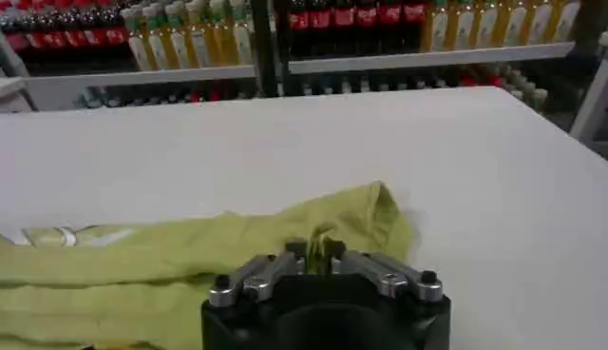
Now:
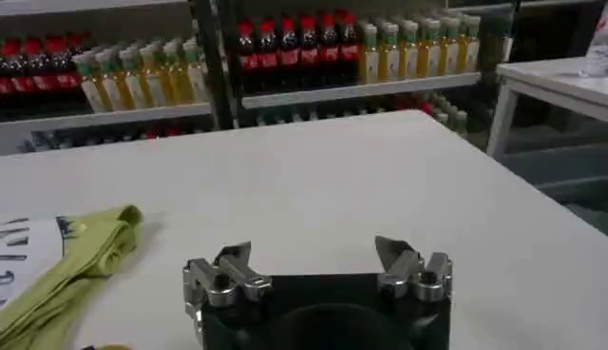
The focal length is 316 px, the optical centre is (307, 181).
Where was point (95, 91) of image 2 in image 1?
[141, 48]
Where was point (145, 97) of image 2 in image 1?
[190, 56]
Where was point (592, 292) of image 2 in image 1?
out of view
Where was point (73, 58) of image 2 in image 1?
[122, 12]
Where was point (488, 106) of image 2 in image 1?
[577, 84]
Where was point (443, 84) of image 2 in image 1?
[524, 55]
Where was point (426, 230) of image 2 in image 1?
[506, 250]
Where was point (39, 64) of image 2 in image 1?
[90, 17]
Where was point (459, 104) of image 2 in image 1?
[538, 80]
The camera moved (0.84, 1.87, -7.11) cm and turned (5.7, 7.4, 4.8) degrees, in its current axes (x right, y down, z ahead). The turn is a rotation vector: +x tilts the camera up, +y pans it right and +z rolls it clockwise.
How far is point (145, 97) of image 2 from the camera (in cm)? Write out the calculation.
Same point in image 1: (190, 56)
Lens distortion: small
With the camera's turn undone = (190, 56) rotated by (-5.7, -7.4, -4.8) degrees = (137, 97)
Shift in x = 137 - 145 = -8 px, too small to triangulate
Depth by eye ≈ 112.4 cm
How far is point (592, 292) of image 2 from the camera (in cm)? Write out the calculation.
Same point in image 1: out of view, so can't triangulate
Depth by eye ≈ 27.2 cm
